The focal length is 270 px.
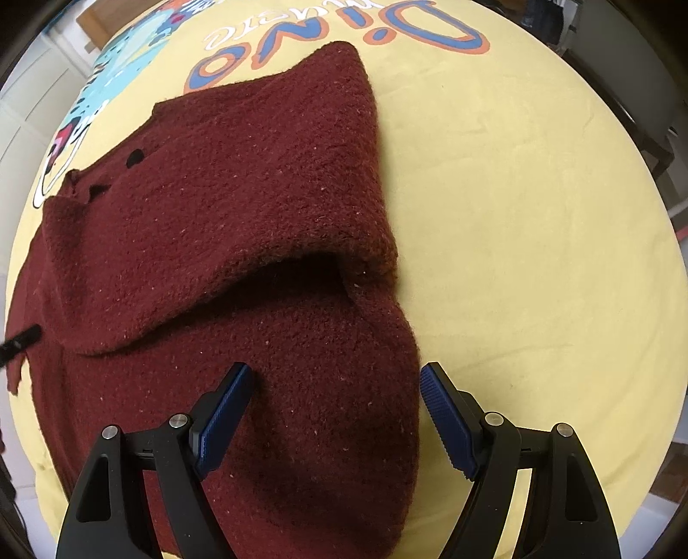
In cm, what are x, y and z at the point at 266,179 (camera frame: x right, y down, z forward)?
(-3.7, -5.7, 12.1)

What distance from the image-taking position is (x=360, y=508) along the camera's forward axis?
104 mm

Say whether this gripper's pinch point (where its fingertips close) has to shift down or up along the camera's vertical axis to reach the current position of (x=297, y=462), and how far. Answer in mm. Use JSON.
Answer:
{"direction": "down", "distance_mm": 48}

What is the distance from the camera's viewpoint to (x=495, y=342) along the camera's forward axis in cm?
11.6

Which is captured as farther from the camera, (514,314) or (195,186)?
(195,186)

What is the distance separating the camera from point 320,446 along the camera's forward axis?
11.2 cm

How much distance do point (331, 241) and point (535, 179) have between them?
0.474ft

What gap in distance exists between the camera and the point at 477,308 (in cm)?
12.0

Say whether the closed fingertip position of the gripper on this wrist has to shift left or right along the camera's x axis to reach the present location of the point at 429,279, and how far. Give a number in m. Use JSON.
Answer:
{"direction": "right", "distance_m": 0.043}

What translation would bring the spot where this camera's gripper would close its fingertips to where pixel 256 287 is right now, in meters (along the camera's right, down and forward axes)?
(-0.043, -0.040, 0.000)

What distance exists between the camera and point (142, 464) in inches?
2.09

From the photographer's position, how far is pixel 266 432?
11.6 cm

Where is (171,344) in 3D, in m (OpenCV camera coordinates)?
(-0.099, 0.030, 0.132)

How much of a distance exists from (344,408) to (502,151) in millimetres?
180

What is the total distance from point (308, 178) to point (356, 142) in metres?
0.032

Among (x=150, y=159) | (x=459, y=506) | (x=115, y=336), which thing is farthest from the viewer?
(x=150, y=159)

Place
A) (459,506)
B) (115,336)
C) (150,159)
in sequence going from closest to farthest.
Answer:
(459,506) → (115,336) → (150,159)

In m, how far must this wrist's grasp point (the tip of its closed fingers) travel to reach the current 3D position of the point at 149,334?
0.121

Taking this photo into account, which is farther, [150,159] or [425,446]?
[150,159]

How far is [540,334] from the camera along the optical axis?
0.112 metres

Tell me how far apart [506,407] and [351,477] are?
0.087 meters

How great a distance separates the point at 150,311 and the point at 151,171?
4.54 inches

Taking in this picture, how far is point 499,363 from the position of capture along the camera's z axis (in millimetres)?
114

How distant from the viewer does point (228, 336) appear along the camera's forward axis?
0.419 ft

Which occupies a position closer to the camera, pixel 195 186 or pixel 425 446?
pixel 425 446

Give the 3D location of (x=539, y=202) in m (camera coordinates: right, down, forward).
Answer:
(0.124, -0.057, 0.123)

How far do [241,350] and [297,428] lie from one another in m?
0.048
